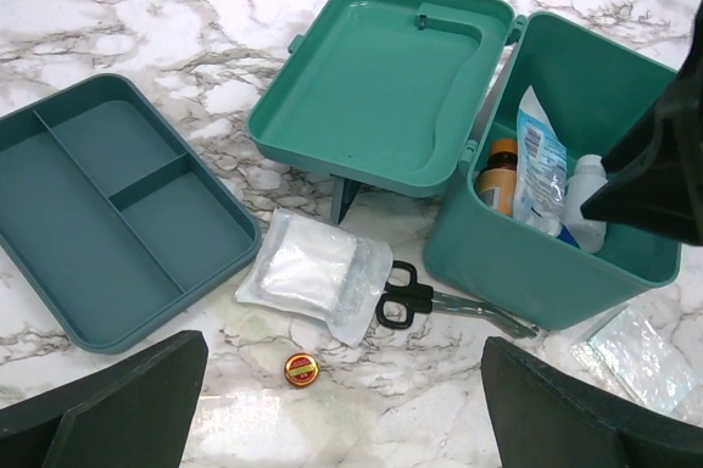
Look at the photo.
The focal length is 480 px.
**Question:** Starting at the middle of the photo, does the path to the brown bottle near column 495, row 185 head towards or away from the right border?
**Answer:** Towards.

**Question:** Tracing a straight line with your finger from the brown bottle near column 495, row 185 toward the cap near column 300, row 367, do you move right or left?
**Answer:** Left.

